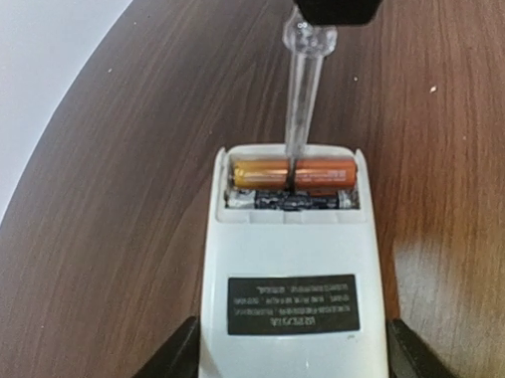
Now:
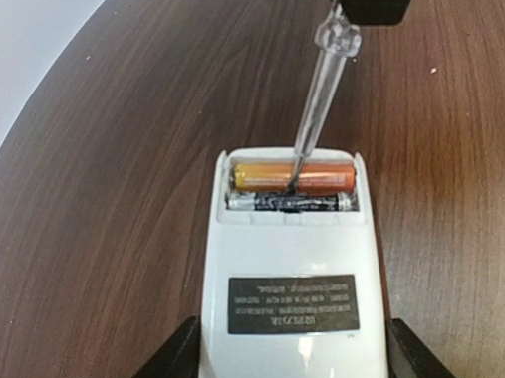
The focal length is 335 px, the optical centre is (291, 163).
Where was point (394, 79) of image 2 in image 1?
[394, 99]
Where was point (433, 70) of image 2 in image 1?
[433, 89]
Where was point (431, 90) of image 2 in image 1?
[429, 111]
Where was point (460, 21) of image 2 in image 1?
[464, 33]
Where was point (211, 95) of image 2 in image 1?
[221, 115]
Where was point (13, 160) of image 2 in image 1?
[42, 172]
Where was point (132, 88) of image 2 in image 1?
[150, 104]
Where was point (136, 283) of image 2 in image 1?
[153, 295]
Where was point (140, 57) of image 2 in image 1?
[157, 72]
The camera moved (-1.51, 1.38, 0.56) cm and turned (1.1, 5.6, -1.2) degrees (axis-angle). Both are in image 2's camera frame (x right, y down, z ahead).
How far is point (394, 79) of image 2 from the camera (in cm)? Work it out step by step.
In image 1: (394, 99)
Lens distortion: too large to triangulate
Depth by eye ≈ 15.2 cm
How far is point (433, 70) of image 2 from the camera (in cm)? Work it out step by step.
In image 1: (433, 89)
Lens distortion: too large to triangulate
Depth by eye ≈ 14.6 cm
